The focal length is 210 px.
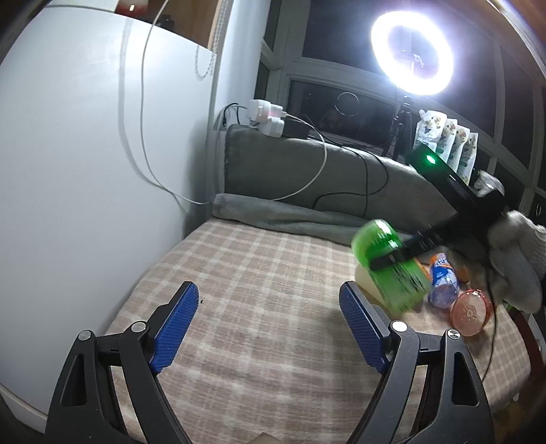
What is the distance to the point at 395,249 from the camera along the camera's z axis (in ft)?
0.598

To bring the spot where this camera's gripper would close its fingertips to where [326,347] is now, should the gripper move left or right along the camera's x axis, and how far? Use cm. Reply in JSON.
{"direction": "right", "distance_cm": 6.9}

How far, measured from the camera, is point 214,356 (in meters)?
0.192

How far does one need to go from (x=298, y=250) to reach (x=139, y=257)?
0.965ft

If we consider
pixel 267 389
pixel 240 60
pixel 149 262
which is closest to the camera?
pixel 267 389

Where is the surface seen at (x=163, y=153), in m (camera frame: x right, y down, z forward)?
(-0.186, -0.130, 0.321)

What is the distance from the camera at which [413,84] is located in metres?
0.358

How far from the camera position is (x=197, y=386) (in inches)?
6.12

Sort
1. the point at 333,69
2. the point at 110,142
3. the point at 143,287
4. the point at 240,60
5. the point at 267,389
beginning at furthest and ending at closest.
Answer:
the point at 333,69 > the point at 240,60 > the point at 143,287 > the point at 110,142 > the point at 267,389

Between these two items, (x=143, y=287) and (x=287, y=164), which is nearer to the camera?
(x=143, y=287)

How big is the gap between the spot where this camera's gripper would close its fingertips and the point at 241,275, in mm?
196

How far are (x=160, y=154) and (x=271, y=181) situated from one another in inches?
9.73

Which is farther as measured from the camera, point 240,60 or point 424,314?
point 240,60

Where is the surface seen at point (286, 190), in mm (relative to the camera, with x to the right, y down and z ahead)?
(38, -84, 467)

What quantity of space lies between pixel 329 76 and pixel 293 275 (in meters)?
1.088

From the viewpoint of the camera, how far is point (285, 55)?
86.0 centimetres

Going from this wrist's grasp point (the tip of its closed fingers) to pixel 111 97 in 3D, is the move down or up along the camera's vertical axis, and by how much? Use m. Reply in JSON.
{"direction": "up", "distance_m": 0.198}

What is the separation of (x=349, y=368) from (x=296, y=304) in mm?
120

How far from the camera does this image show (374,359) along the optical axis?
0.207 feet

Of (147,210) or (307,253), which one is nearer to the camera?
(147,210)

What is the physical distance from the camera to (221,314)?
0.245 meters

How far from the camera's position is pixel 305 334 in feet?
0.768

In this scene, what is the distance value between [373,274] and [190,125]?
41.8cm

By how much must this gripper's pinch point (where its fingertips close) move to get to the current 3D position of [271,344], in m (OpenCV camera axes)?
(0.003, 0.100, 0.086)

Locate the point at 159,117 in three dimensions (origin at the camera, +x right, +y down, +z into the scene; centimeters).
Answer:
(-18.1, -18.1, 27.6)

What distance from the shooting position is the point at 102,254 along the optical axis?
225 mm

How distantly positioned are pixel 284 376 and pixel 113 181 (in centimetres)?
32.1
